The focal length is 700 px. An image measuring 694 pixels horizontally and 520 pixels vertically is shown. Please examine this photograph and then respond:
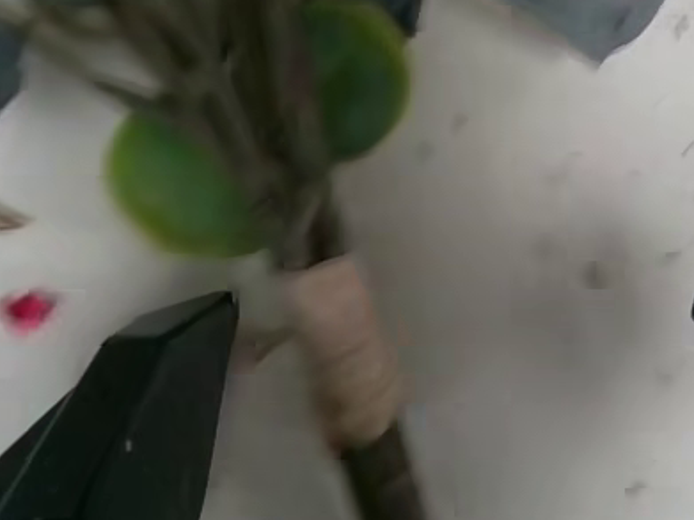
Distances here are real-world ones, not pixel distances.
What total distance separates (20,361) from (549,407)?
91mm

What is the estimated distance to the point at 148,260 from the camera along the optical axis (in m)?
0.120

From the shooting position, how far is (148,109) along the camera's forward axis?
0.106 metres

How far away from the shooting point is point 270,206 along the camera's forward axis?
10.4 cm

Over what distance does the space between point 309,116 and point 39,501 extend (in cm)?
6.3

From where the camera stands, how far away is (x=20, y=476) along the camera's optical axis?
2.61 inches

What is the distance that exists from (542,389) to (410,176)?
4.6 centimetres

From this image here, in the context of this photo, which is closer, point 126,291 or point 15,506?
point 15,506

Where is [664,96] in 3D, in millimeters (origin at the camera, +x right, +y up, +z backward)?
(67, 35, -143)

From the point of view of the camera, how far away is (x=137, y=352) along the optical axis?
81 mm

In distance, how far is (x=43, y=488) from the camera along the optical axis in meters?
0.064

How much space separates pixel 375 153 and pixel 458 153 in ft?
0.053

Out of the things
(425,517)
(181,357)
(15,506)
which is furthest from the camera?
(425,517)

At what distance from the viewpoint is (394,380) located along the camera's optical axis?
0.116 meters

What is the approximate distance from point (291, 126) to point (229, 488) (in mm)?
59

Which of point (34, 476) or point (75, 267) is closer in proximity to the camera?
point (34, 476)

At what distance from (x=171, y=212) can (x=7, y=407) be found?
4.1 centimetres

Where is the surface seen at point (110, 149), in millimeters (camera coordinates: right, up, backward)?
(-36, 17, -110)

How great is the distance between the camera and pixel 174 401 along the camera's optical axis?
0.082 m

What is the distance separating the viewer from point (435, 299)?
0.127 metres

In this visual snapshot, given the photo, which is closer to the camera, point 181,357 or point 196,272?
point 181,357

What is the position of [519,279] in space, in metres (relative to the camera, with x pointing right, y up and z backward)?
(0.033, -0.004, -0.130)

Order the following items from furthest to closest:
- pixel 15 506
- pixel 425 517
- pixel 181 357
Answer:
1. pixel 425 517
2. pixel 181 357
3. pixel 15 506
